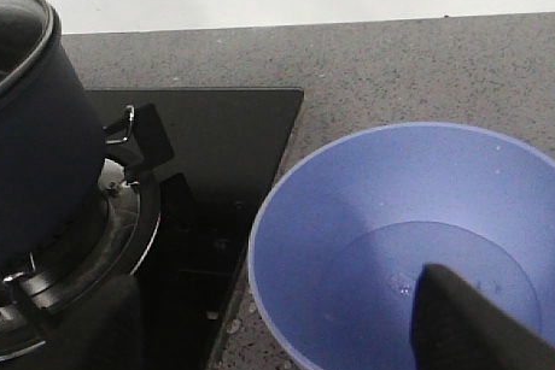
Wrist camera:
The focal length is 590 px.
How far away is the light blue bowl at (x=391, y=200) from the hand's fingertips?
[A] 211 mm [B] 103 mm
[A] 211 mm
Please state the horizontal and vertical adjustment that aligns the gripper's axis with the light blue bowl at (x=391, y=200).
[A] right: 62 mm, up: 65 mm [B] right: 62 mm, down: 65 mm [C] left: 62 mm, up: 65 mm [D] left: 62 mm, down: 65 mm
[B] right: 62 mm, down: 65 mm
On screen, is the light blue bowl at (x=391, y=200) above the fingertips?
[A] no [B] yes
[B] yes
